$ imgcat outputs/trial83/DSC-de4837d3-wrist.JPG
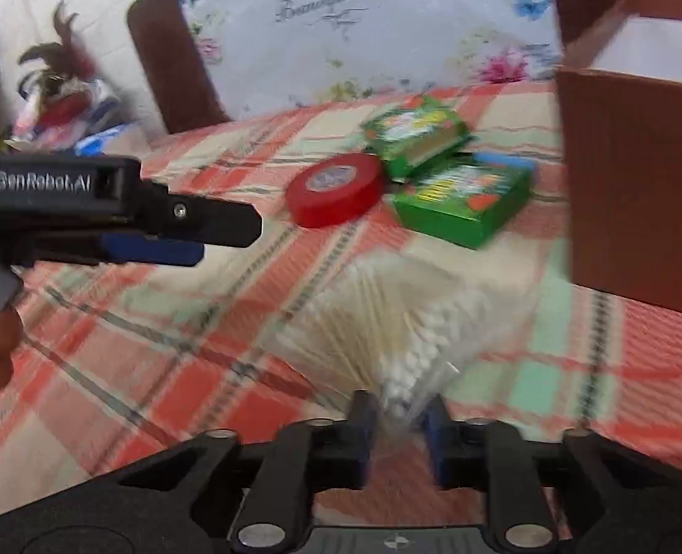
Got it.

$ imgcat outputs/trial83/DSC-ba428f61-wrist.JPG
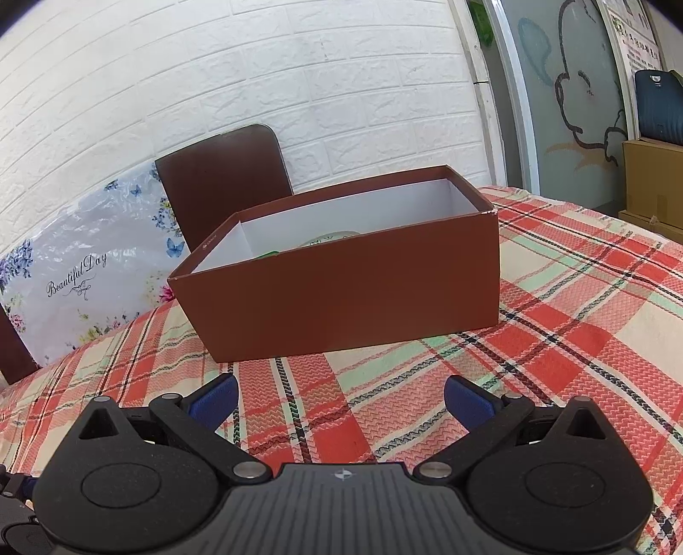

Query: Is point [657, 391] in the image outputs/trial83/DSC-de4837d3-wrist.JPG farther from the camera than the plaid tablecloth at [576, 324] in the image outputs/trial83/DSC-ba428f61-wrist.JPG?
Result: No
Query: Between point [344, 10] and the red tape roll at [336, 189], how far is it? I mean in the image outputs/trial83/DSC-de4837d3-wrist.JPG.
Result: Approx. 28.8 cm
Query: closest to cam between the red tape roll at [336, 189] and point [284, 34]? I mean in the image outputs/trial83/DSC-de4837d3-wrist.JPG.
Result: The red tape roll at [336, 189]
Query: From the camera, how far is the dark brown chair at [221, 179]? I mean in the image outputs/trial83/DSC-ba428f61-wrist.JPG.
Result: Approx. 46.7 cm
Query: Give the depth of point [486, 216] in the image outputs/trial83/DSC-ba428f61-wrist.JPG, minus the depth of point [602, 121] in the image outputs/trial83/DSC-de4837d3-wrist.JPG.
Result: 6.3 cm
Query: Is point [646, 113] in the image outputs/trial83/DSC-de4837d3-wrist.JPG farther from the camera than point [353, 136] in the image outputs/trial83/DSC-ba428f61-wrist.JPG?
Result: No
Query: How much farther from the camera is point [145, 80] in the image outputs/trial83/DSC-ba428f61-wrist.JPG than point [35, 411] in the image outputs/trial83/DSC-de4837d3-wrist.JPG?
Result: 12.5 cm
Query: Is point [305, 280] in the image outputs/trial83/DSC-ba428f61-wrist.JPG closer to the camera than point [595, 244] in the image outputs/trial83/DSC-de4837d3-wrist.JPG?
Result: No
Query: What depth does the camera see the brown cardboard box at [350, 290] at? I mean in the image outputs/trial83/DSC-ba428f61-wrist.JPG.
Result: Approx. 23.3 cm
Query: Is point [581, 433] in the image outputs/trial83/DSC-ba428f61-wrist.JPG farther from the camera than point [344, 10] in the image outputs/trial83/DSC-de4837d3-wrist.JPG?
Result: No
